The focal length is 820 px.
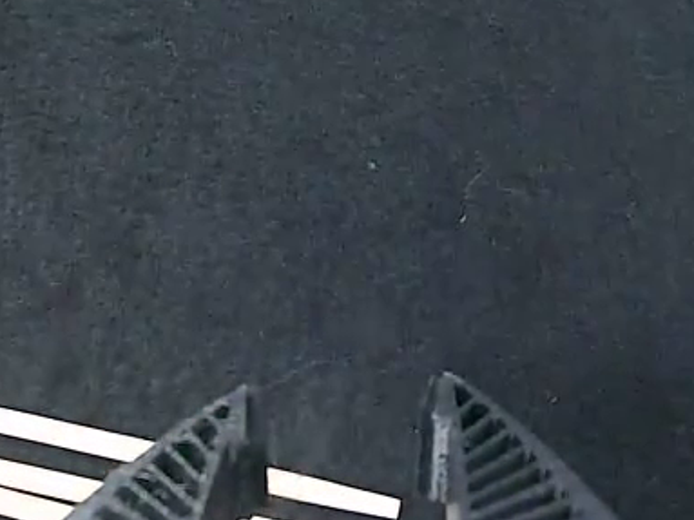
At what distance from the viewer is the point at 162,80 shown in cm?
23.8

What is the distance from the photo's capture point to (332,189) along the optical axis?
22.1 centimetres

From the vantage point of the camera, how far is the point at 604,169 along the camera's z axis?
0.723 feet

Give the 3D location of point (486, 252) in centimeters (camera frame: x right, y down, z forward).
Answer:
(3.6, -0.2, 21.2)

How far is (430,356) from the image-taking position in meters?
0.20

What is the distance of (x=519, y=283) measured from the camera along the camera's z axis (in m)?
0.21

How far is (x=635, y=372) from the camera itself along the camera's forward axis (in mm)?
198

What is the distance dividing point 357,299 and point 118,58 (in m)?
0.10

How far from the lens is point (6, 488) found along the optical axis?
19.4 cm

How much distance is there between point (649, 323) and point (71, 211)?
0.501ft

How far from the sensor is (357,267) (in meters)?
0.21

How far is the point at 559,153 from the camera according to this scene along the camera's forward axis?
223 millimetres

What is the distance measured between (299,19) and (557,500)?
178mm

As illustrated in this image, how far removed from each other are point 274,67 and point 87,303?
0.279 feet

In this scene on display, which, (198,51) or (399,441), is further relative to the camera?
(198,51)

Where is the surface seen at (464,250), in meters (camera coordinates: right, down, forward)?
(0.030, -0.002, 0.213)

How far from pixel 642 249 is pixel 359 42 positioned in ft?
0.32

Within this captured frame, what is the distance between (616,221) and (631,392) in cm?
4.5

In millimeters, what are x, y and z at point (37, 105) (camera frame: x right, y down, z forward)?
(-89, -44, 236)
